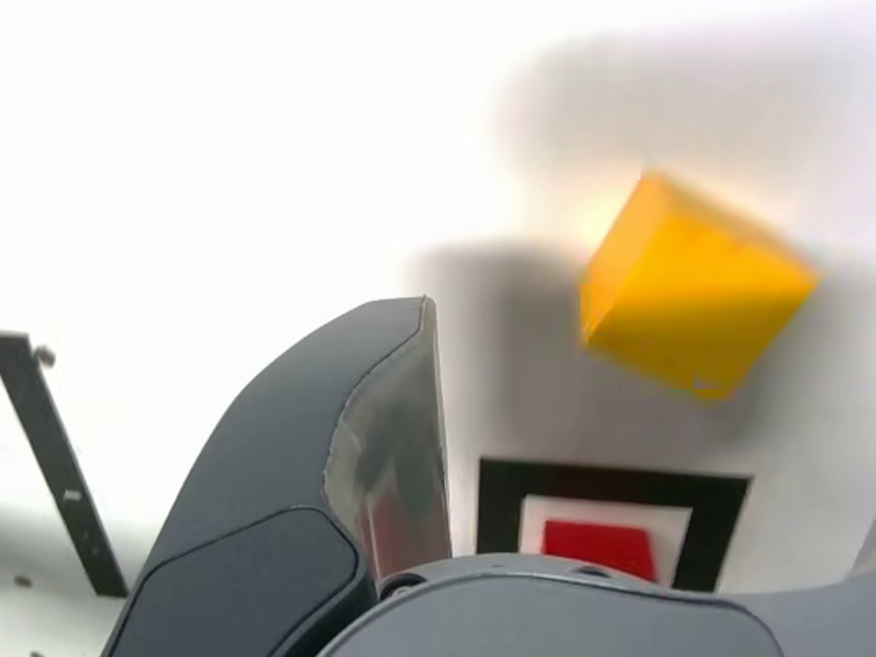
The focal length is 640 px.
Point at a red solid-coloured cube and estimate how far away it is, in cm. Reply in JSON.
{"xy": [621, 549], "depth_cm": 24.6}
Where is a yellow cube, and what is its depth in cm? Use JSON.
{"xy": [690, 288], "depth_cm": 15.1}
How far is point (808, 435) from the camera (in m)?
0.21
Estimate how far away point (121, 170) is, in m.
0.20
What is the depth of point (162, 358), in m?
0.24
